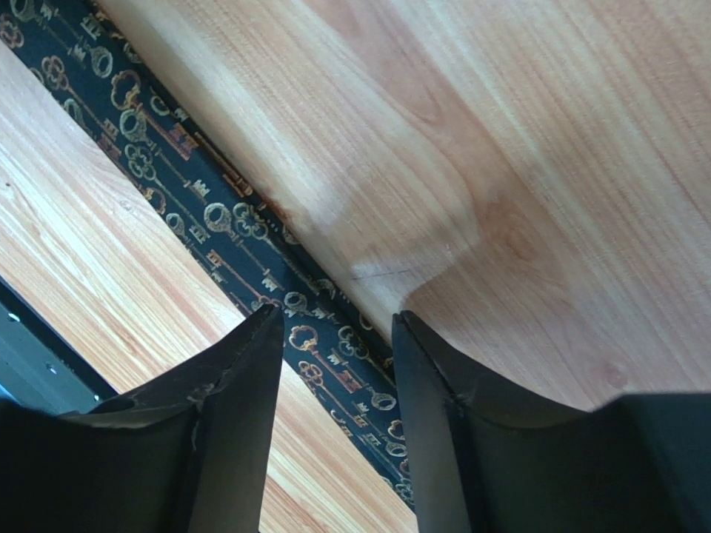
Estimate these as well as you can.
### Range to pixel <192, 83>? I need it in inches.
5.4 in

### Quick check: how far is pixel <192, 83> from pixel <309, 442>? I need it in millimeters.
159 mm

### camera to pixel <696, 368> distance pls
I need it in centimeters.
11.9 cm

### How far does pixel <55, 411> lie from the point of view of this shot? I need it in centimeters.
35.2 cm

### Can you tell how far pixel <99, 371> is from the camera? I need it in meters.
0.284 m

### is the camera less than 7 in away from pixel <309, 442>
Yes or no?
no

